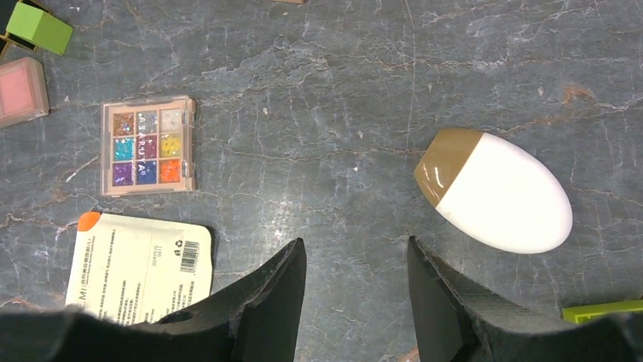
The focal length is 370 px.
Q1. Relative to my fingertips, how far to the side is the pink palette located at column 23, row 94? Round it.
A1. Left: 10in

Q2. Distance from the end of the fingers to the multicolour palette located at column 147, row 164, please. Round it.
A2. ~8in

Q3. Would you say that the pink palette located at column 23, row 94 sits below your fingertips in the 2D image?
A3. No

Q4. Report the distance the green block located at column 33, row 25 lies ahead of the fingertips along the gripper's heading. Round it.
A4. ~8in

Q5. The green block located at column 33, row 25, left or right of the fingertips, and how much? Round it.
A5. Left: 10in

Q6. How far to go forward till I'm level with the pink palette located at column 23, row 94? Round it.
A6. ~7in

